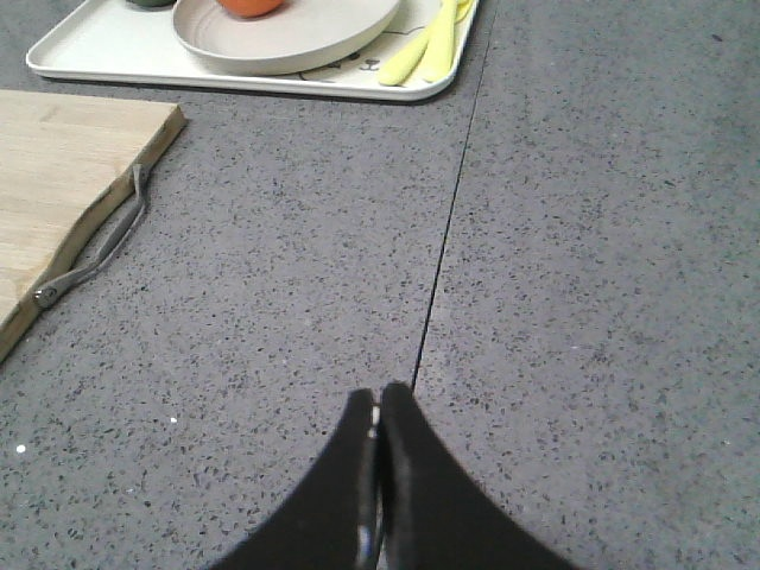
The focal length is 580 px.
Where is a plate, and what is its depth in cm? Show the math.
Pixel: (304, 35)
Edge pixels: (177, 37), (375, 37)
Size in pixels = 375 - 177 = 198 px
Physical size ~ 16.8 cm
Distance from the camera = focal length * physical size / size in pixels = 580 * 16.8 / 198 = 49.2 cm
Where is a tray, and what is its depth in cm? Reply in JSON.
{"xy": [93, 46], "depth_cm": 53.4}
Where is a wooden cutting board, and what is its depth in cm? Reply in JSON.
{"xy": [69, 147], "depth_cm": 41.2}
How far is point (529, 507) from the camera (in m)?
0.240
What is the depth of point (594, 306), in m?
0.299
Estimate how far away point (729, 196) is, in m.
0.338
